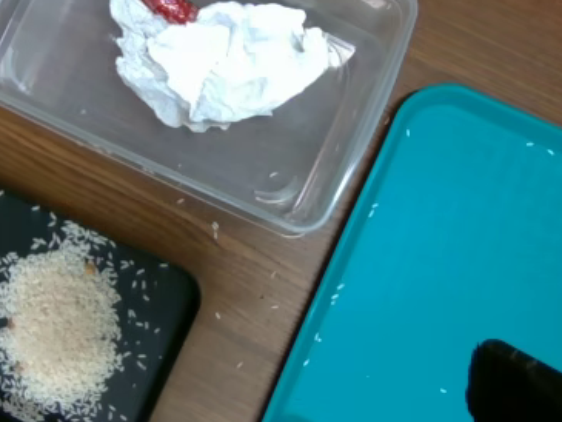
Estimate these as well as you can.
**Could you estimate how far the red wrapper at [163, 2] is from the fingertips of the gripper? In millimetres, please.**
349

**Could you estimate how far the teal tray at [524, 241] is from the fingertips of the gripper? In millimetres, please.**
411

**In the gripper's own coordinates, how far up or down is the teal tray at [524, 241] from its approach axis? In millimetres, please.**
down by 158

